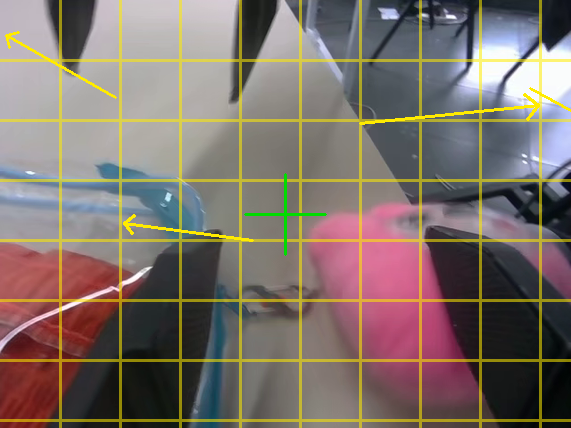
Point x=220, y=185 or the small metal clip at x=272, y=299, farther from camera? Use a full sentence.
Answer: Measured from the camera, the farther of point x=220, y=185 and the small metal clip at x=272, y=299 is point x=220, y=185.
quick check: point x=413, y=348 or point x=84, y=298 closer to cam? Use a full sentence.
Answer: Of point x=413, y=348 and point x=84, y=298, the one in front from the camera's view is point x=413, y=348.
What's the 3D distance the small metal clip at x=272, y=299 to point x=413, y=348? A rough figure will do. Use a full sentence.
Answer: The distance separating the small metal clip at x=272, y=299 and point x=413, y=348 is roughly 7 cm.
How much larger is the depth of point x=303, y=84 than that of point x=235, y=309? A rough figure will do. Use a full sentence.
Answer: The camera's distance to point x=303, y=84 is greater than its distance to point x=235, y=309 by 12 cm.
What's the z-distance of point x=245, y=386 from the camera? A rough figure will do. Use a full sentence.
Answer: The scene depth at point x=245, y=386 is 12 cm.
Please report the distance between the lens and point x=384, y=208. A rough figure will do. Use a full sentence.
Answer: Looking through the camera, point x=384, y=208 is about 14 cm away.
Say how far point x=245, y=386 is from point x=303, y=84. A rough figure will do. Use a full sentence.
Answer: The vector from point x=245, y=386 to point x=303, y=84 has a length of 22 cm.
